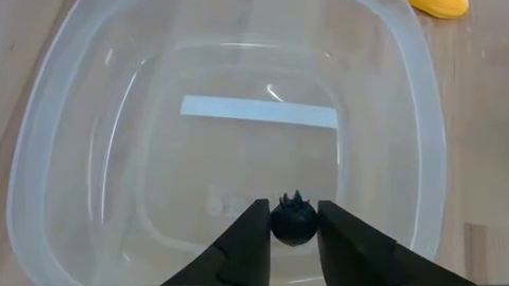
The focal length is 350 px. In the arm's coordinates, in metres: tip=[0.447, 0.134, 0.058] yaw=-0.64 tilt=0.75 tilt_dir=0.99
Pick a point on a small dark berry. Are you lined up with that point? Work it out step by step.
Small dark berry: pixel (292, 221)
Going straight down, the gripper lands at: (302, 214)
Error right in the image ≈ -0.004 m
Error up in the image ≈ -0.003 m
Image right, in the arm's axes = (cos(yaw), sin(yaw)) = (cos(-0.64), sin(-0.64)) = (0.802, -0.597)
Image up, in the arm's axes = (-sin(yaw), cos(yaw)) = (0.597, 0.802)
Move = error right * image right + error up * image up = -0.004 * (0.802, -0.597) + (-0.003) * (0.597, 0.802) = (-0.005, 0.000) m
New position = tip + move = (0.447, 0.134) + (-0.005, 0.000) = (0.442, 0.134) m
Distance to move = sqrt((-0.005)^2 + 0.000^2) = 0.005 m
Lined up (within 0.02 m)? 0.005 < 0.02, so yes
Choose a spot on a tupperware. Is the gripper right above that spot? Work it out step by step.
Tupperware: pixel (72, 106)
Going straight down, the gripper lands at: (302, 214)
Error right in the image ≈ -0.128 m
Error up in the image ≈ 0.077 m
Image right, in the arm's axes = (cos(yaw), sin(yaw)) = (cos(-0.64), sin(-0.64)) = (0.802, -0.597)
Image up, in the arm's axes = (-sin(yaw), cos(yaw)) = (0.597, 0.802)
Move = error right * image right + error up * image up = -0.128 * (0.802, -0.597) + 0.077 * (0.597, 0.802) = (-0.057, 0.138) m
New position = tip + move = (0.447, 0.134) + (-0.057, 0.138) = (0.390, 0.272) m
Distance to move = sqrt((-0.057)^2 + 0.138^2) = 0.149 m
Lined up (within 0.02 m)? 0.149 >= 0.02, so no
